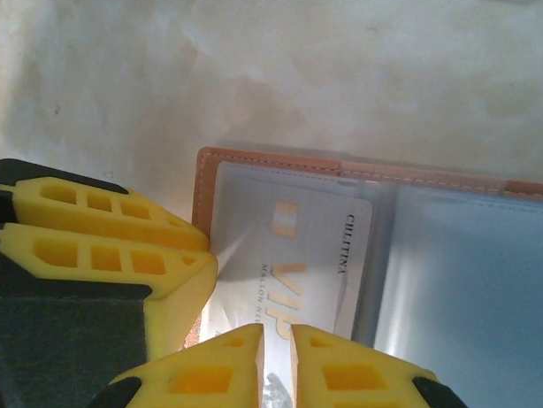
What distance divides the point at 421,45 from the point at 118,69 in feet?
0.442

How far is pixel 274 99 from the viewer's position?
0.401ft

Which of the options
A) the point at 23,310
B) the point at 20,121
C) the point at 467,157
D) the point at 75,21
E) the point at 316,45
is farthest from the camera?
the point at 20,121

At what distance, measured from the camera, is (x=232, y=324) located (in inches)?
4.98

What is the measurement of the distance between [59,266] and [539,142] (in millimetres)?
120

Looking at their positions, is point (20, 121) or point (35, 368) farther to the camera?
point (20, 121)

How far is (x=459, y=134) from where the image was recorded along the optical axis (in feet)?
0.306

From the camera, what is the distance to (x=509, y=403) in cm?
8.2

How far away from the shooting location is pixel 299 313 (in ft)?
0.365

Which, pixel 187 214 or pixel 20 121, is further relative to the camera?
pixel 20 121

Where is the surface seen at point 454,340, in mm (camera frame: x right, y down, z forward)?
(47, 35, 88)

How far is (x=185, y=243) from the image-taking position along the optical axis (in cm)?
12.5

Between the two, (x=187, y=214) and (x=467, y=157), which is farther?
(x=187, y=214)

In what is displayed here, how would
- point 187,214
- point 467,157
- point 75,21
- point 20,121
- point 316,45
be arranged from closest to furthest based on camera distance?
point 467,157 → point 316,45 → point 187,214 → point 75,21 → point 20,121

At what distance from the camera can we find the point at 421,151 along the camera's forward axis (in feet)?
0.323

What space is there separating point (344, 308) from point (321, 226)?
0.084ft

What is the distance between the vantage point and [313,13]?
0.113 m

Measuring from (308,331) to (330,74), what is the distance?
0.255 feet

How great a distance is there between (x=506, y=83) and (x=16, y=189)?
136 mm

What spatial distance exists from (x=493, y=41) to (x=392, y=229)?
5.5 centimetres

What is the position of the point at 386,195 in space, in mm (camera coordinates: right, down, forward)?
(34, -3, 102)

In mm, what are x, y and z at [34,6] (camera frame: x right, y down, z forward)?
(-134, -112, 200)

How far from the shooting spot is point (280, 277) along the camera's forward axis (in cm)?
11.4
